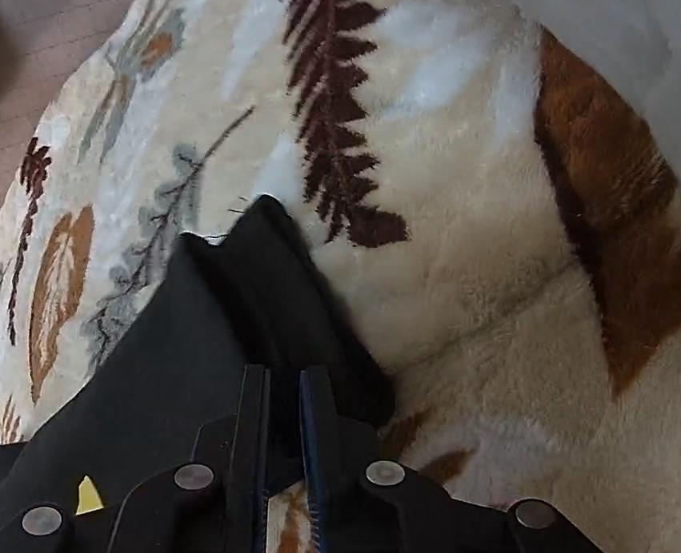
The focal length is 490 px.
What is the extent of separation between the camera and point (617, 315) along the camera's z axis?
0.375 ft

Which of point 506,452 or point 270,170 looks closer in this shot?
point 506,452

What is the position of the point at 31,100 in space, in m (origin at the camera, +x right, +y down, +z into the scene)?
(-0.325, -0.188, 0.424)

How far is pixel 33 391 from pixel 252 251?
0.987ft

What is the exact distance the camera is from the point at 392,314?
6.17 inches

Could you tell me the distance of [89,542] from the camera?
6.3 centimetres

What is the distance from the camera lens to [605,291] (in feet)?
0.386

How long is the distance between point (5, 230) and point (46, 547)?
58.3 cm

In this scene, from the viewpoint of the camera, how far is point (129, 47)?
13.93 inches

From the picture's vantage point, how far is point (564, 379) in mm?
120

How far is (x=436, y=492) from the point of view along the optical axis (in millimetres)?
76

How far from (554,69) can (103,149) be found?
0.322 metres

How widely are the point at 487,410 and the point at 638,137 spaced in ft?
0.284

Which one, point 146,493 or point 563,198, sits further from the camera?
point 563,198

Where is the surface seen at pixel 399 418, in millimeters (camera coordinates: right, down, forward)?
(19, 44, 148)

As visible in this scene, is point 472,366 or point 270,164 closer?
point 472,366

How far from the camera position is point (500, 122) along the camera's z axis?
146mm

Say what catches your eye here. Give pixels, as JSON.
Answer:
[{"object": "pants", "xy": [214, 333]}]
